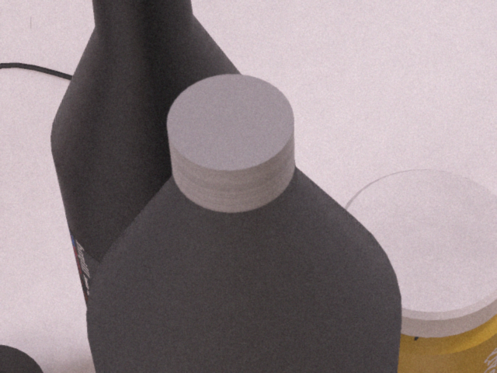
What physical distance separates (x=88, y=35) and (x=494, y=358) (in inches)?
13.99

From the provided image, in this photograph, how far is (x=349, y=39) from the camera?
0.781 metres

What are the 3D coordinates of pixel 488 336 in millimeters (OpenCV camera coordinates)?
(85, 53, 503)

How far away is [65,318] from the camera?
2.215 ft

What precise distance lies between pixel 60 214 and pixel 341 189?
14.1 centimetres

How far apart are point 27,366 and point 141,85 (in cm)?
22.4

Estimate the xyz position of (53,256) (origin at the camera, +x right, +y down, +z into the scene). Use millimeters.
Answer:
(-95, 34, 698)

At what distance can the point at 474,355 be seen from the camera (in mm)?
507

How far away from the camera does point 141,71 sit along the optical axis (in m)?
0.452

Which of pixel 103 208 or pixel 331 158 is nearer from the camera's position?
pixel 103 208

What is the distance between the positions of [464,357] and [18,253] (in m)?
0.273

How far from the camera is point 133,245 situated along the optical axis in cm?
37.4

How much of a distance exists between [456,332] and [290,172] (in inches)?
6.87

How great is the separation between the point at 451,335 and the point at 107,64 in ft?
0.500

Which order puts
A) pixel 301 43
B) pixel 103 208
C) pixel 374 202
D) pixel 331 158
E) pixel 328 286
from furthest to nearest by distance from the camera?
pixel 301 43 → pixel 331 158 → pixel 374 202 → pixel 103 208 → pixel 328 286

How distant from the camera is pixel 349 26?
788 millimetres

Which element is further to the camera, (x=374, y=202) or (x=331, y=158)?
(x=331, y=158)

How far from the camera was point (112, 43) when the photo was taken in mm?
448

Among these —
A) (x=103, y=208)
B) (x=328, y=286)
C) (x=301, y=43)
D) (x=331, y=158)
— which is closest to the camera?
(x=328, y=286)

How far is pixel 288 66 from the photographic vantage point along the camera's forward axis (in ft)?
2.528

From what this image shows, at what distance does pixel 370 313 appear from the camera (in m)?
0.378

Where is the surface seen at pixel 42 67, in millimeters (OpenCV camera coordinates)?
(-111, -64, 772)
